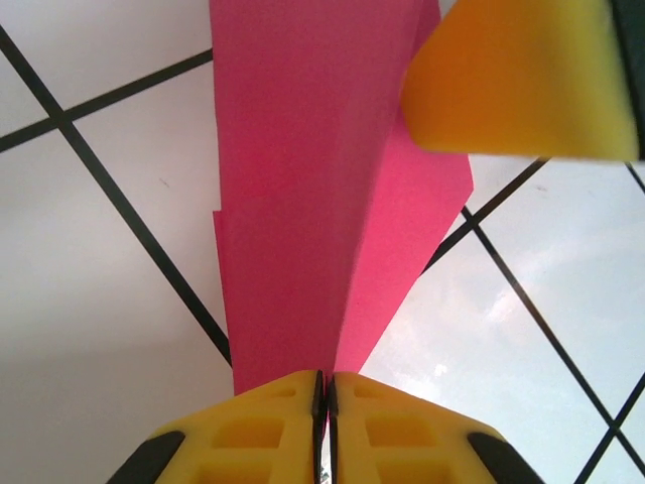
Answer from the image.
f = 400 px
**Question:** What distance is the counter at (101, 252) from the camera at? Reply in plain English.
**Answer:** I'd estimate 10.9cm.

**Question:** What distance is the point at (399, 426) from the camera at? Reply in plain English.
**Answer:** I'd estimate 7.1cm.

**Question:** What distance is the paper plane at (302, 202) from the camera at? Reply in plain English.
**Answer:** I'd estimate 12.8cm.

